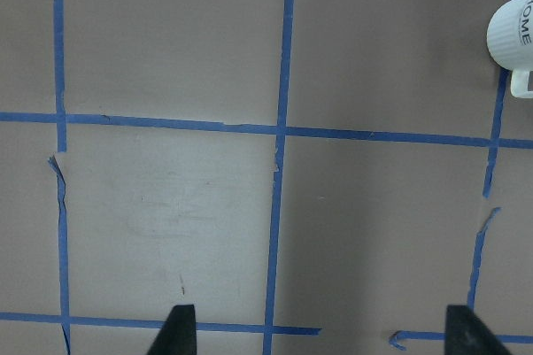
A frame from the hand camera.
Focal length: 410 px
What translation of the gripper, in its own frame, lands the fingertips on the cup (inches)?
Right 8.0 inches, up 5.9 inches, forward 9.1 inches
